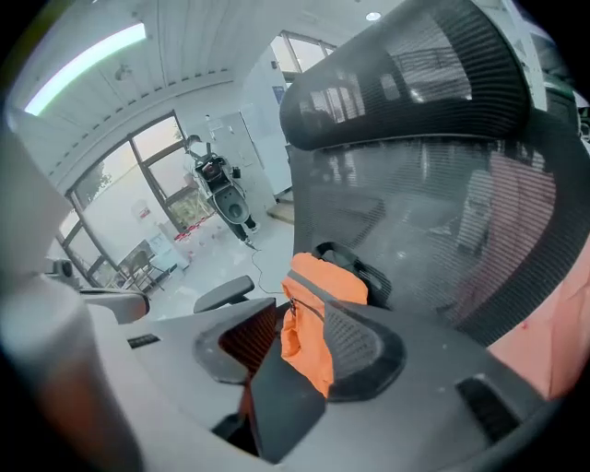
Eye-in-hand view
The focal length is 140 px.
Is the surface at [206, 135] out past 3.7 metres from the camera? no
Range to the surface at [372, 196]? 0.21 metres
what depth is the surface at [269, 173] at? 2.44 metres
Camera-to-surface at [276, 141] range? 2.35 metres
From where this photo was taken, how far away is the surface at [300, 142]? 0.27 metres
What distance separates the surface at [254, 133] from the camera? 2.14 metres
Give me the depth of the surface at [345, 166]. 0.24 metres
